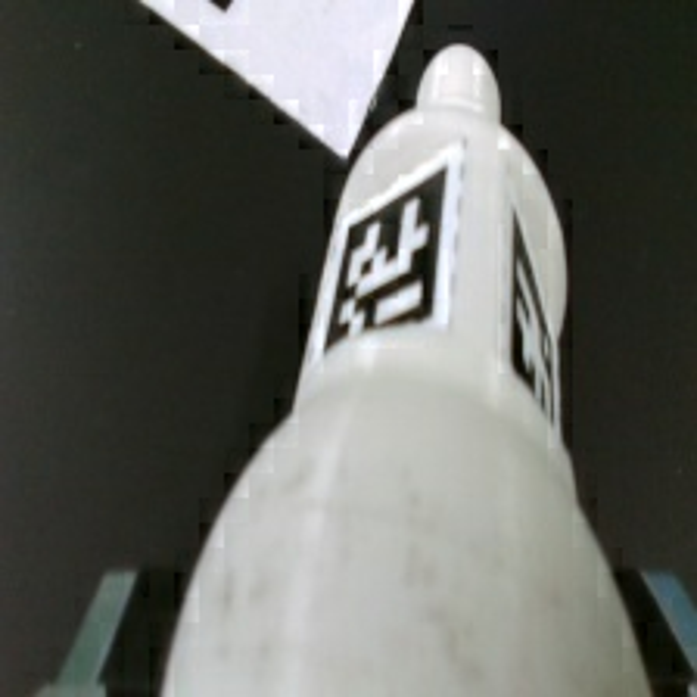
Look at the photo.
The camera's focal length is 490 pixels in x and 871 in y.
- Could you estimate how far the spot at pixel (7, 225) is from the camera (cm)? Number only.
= 12.2
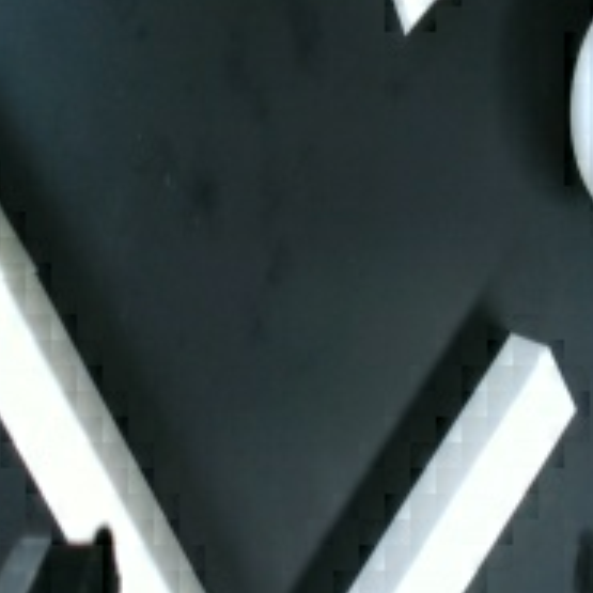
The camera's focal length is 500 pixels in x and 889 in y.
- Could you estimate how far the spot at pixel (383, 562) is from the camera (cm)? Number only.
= 21.9
